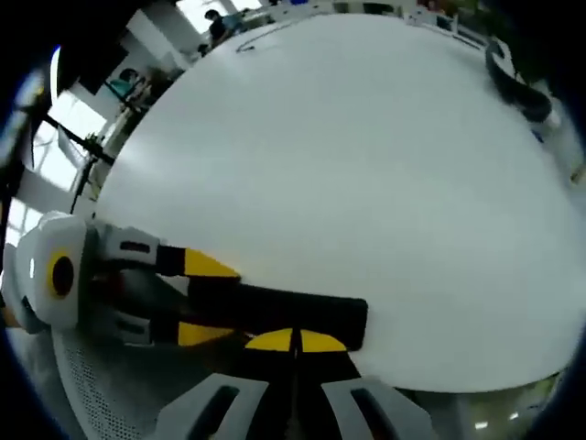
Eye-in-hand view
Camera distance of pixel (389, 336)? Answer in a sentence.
From the lens, pixel (389, 336) is about 0.115 meters away.
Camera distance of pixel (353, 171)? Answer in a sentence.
From the lens, pixel (353, 171) is about 0.161 meters away.
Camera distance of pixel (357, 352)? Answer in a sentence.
From the lens, pixel (357, 352) is about 0.118 meters away.
